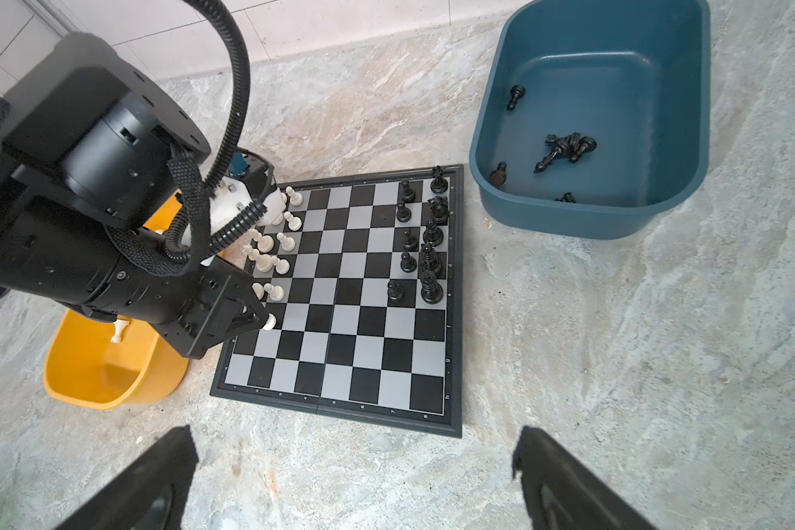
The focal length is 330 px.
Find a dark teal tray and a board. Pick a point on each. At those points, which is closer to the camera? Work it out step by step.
Dark teal tray: at (607, 52), depth ~ 36.9 cm
Board: at (358, 355), depth ~ 31.1 cm
Depths: 31.1 < 36.9
Closer to the camera: board
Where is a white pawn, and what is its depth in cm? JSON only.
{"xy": [273, 289], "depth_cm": 35.4}
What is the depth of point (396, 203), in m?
0.366
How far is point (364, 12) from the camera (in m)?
0.529
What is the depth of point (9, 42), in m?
0.612
